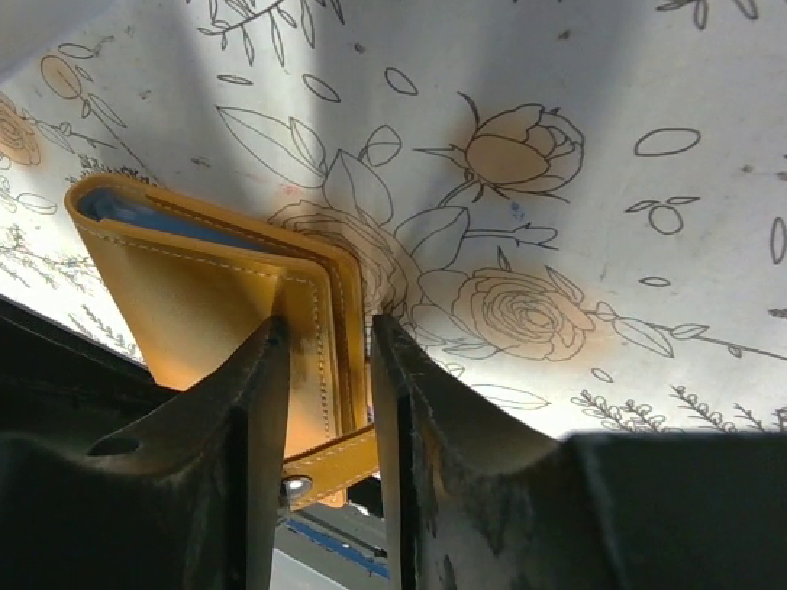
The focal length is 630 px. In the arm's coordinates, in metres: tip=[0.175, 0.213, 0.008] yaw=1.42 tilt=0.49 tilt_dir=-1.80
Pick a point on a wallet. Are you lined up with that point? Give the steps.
Wallet: pixel (206, 270)
Going straight down, the gripper lands at: (330, 326)
Error right in the picture ~ -0.029 m
Error up in the picture ~ 0.012 m
Picture right, in the arm's axes = (cos(yaw), sin(yaw)) = (cos(1.42), sin(1.42)) = (0.150, 0.989)
Picture up, in the arm's axes = (-sin(yaw), cos(yaw)) = (-0.989, 0.150)
Move = error right * picture right + error up * picture up = -0.029 * (0.150, 0.989) + 0.012 * (-0.989, 0.150) = (-0.016, -0.027) m
Target = tip + move = (0.175, 0.213) + (-0.016, -0.027) = (0.159, 0.186) m
Distance to move = sqrt((-0.016)**2 + (-0.027)**2) = 0.031 m
Lined up (within 0.02 m)? 0.031 >= 0.02, so no
